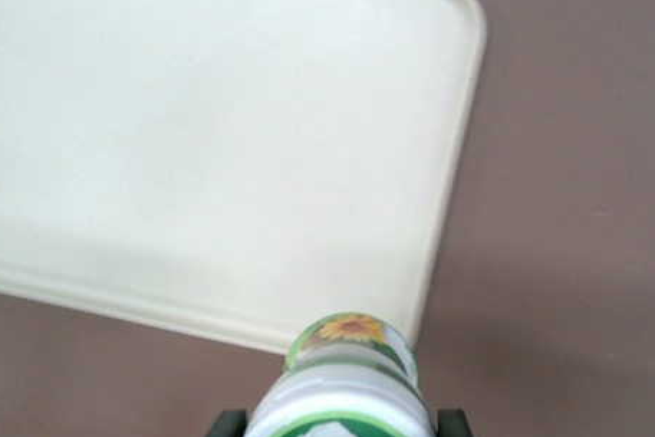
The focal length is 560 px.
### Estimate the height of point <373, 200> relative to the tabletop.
around 0 mm

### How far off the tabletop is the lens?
around 380 mm

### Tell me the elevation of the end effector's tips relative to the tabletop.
around 240 mm

